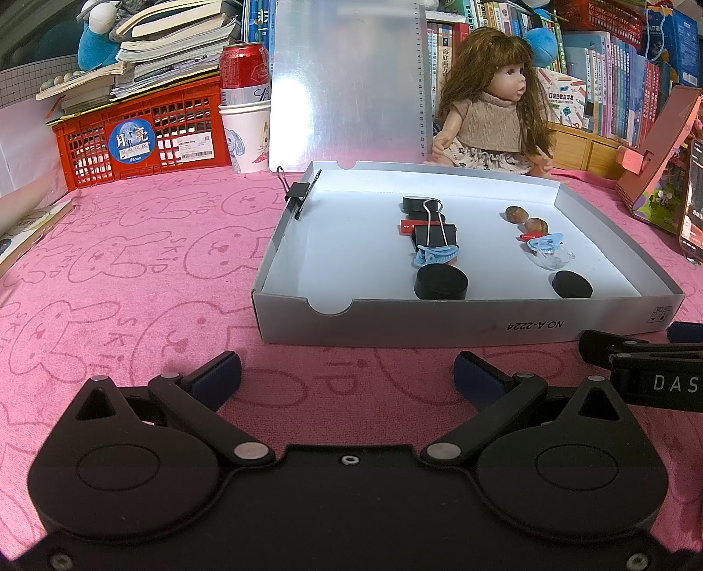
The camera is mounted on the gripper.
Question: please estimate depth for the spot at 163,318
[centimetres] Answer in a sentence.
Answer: From the viewpoint of this photo, the spot at 163,318 is 18 centimetres away.

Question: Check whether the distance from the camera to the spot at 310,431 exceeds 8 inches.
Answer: no

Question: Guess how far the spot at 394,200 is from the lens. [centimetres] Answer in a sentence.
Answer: From the viewpoint of this photo, the spot at 394,200 is 32 centimetres away.

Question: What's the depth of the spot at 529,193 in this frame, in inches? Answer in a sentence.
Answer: The distance between the lens and the spot at 529,193 is 13 inches.

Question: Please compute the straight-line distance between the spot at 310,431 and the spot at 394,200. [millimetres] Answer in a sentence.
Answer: The segment joining the spot at 310,431 and the spot at 394,200 has a length of 246 millimetres.

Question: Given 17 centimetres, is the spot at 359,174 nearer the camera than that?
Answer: no

